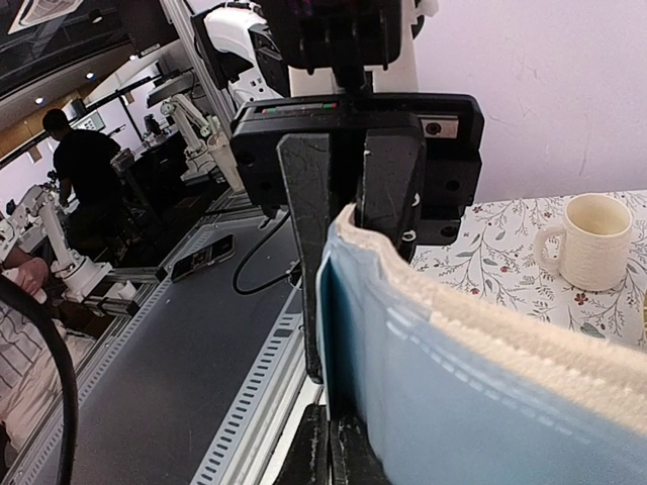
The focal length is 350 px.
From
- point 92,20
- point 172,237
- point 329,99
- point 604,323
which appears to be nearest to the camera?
point 329,99

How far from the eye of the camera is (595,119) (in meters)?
0.441

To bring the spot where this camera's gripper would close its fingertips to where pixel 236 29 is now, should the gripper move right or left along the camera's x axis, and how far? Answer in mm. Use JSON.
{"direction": "left", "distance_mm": 94}

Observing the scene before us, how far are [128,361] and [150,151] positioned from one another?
10.590ft

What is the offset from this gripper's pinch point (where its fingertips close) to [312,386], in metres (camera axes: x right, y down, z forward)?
(-0.016, 0.122, 0.294)

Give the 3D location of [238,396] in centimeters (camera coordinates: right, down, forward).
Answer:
(-11.3, 20.3, 40.9)

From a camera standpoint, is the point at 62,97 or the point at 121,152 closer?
the point at 121,152

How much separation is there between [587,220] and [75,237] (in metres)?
3.082

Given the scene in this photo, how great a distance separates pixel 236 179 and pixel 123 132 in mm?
3003

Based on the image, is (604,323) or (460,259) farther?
(460,259)

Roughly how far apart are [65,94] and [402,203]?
521.8 cm

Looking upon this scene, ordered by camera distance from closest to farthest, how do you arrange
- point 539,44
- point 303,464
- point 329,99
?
point 303,464 < point 329,99 < point 539,44

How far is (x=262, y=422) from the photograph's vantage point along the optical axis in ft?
1.196

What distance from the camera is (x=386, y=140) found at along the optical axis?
11.0 centimetres

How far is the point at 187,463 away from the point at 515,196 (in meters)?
0.691

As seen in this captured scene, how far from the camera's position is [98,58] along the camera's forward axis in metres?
3.797

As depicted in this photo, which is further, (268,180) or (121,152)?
(121,152)

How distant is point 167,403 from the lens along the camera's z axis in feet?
1.412

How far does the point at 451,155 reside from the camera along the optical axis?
13.3cm

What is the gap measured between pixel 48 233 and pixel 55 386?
16.69 inches

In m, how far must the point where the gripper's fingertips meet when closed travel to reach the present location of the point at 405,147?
0.088

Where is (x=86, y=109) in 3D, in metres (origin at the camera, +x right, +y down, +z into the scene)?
(-2.406, -1.321, 2.726)

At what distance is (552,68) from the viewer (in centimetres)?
42.5

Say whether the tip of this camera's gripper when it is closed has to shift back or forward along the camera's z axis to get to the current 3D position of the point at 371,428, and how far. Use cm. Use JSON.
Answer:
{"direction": "back", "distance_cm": 2.0}

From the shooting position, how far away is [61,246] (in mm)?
767

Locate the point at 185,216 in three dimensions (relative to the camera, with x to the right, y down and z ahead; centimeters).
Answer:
(-133.2, -22.8, 310.6)

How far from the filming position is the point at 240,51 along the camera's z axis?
1.070ft
